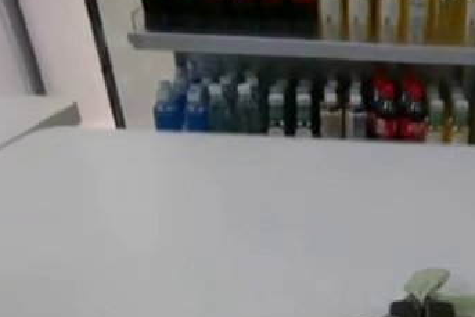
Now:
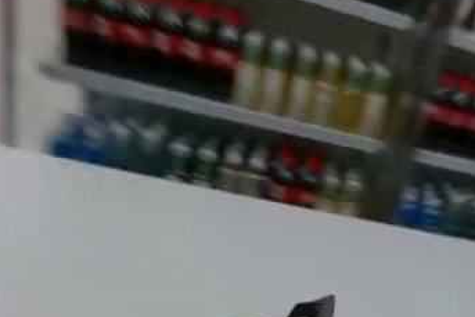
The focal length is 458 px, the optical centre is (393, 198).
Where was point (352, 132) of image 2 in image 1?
[455, 45]
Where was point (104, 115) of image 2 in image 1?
[201, 77]
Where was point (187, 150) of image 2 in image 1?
[282, 98]
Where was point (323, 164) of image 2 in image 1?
[424, 87]
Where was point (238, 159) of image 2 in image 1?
[335, 99]
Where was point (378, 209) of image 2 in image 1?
out of view
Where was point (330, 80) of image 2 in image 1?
out of view
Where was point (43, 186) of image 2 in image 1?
[149, 174]
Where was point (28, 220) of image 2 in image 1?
[140, 223]
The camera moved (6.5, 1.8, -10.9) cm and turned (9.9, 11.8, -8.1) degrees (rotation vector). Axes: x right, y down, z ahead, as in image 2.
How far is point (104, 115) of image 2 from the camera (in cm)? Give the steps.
Match in image 1: (201, 77)
Lens distortion: small
With the camera's turn undone = (201, 77) rotated by (-9.9, -11.8, 8.1) degrees = (104, 116)
Parallax in y = 116 - 115 = 1 px, too small to triangulate
Depth by eye ≈ 132.7 cm
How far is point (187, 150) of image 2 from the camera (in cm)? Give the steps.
Match in image 1: (282, 98)
Lens distortion: small
With the camera's turn undone = (282, 98) rotated by (-9.9, -11.8, 8.1) degrees = (191, 152)
Parallax in x = 191 - 187 = 4 px, too small to triangulate
Depth by eye ≈ 129.0 cm
